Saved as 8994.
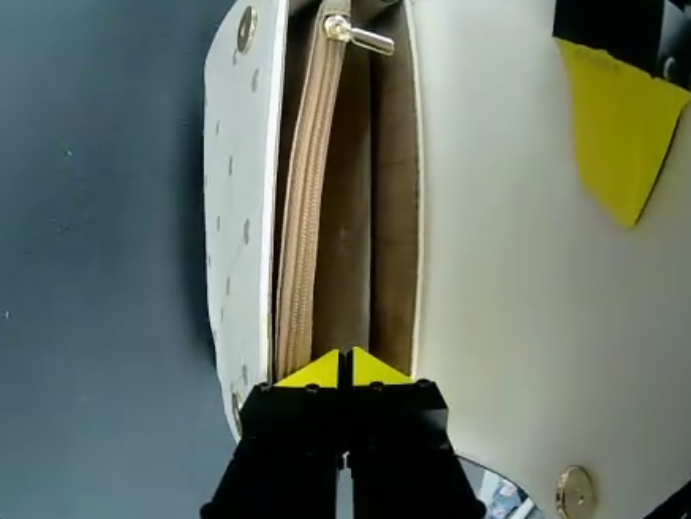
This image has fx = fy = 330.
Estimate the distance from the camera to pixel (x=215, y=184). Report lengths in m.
roughly 0.138 m

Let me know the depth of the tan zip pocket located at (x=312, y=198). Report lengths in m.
roughly 0.098 m

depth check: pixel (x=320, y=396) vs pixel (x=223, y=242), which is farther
pixel (x=223, y=242)

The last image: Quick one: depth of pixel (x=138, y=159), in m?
roughly 0.161 m

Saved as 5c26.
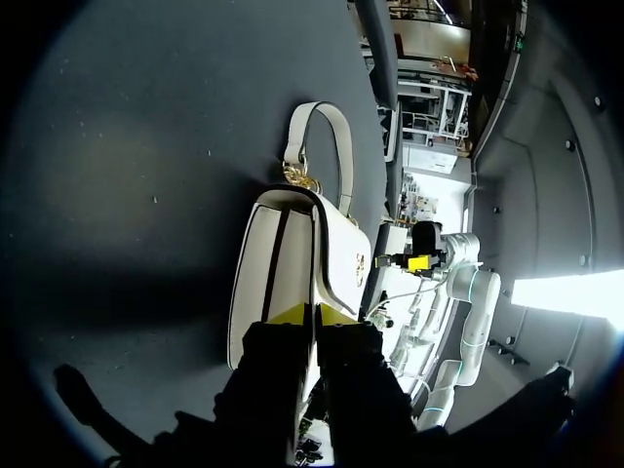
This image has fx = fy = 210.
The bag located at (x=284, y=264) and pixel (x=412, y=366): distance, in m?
roughly 6.013 m

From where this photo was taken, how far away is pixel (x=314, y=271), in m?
roughly 0.108 m

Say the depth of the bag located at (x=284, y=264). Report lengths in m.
roughly 0.116 m

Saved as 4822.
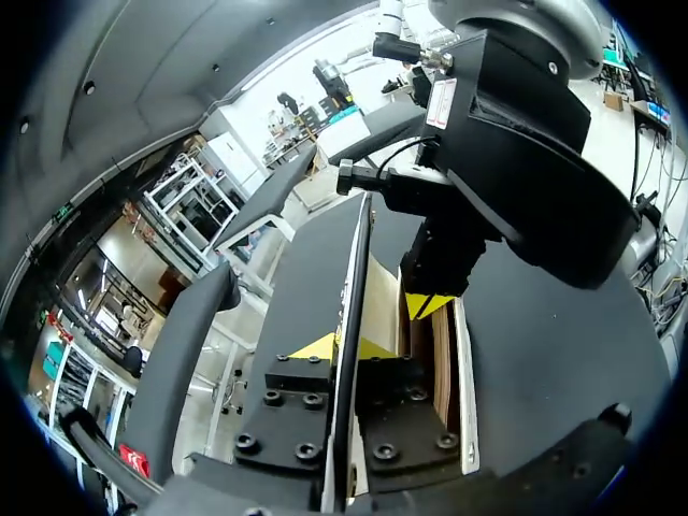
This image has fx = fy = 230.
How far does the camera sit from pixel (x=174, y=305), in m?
roughly 1.176 m

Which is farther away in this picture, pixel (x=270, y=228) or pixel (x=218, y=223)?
pixel (x=270, y=228)

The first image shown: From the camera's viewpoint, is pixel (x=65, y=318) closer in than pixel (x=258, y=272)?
no

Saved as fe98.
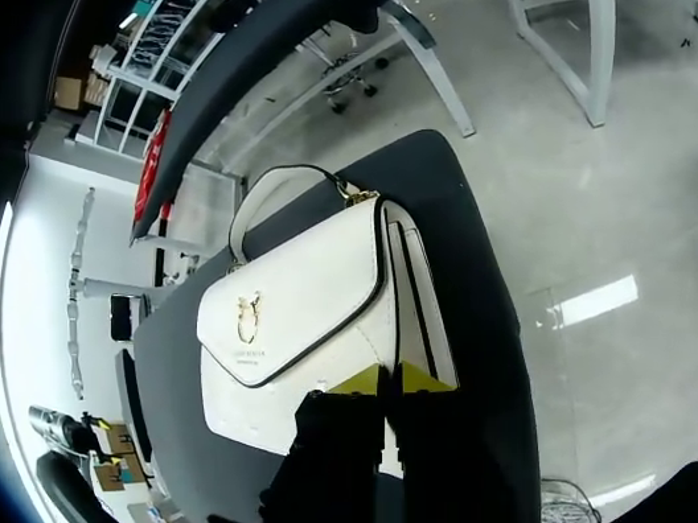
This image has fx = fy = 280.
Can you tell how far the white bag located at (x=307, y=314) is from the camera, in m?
roughly 0.127 m

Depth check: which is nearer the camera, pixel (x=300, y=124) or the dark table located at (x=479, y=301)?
the dark table located at (x=479, y=301)

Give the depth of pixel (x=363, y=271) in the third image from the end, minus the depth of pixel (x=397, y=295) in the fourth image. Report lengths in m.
0.081 m

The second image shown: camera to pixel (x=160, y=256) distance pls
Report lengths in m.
roughly 0.077 m

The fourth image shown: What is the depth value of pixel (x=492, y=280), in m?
roughly 0.137 m

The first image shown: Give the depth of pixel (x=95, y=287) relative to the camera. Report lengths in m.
roughly 0.151 m

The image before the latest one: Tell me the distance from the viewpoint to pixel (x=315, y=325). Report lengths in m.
roughly 0.413 m

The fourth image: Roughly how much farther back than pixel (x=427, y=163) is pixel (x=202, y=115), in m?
roughly 0.452 m

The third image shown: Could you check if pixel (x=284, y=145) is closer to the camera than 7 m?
yes

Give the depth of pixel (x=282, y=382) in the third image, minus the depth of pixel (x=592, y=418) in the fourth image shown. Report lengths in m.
-0.416 m

